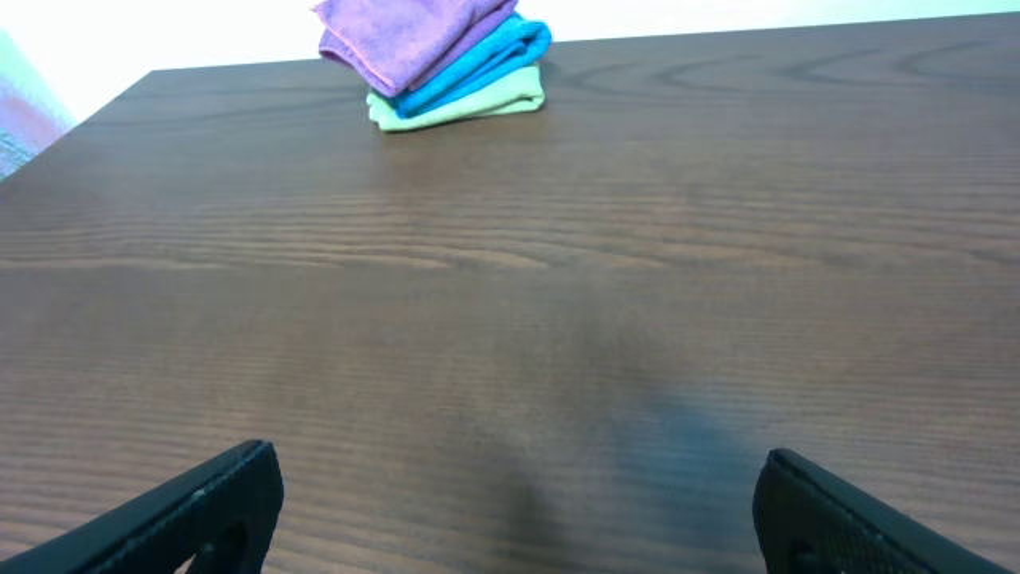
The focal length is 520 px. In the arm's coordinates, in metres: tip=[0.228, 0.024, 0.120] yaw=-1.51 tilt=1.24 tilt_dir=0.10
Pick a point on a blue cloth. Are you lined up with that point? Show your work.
Blue cloth: pixel (518, 40)
Where the gripper would land, going straight down: below the image
Gap right in the image ~ -0.005 m
Gap up in the image ~ 0.418 m
Image right, in the arm's axes = (cos(yaw), sin(yaw)) = (cos(-1.51), sin(-1.51)) = (0.061, -0.998)
Image up, in the arm's axes = (-sin(yaw), cos(yaw)) = (0.998, 0.061)
Move = gap right * image right + gap up * image up = -0.005 * (0.061, -0.998) + 0.418 * (0.998, 0.061) = (0.417, 0.030) m
Target = tip + move = (0.228, 0.024) + (0.417, 0.030) = (0.645, 0.054) m
Length of the move = sqrt(0.417**2 + 0.030**2) = 0.418 m
Lined up (within 0.02 m)? 0.418 >= 0.02, so no
